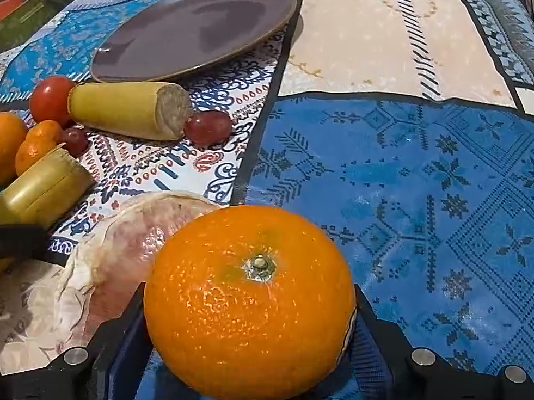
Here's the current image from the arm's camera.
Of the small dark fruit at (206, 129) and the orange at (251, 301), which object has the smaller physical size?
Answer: small dark fruit
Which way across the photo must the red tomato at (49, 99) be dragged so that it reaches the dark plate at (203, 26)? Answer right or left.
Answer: right
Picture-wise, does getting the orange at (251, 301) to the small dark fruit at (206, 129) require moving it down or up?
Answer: up
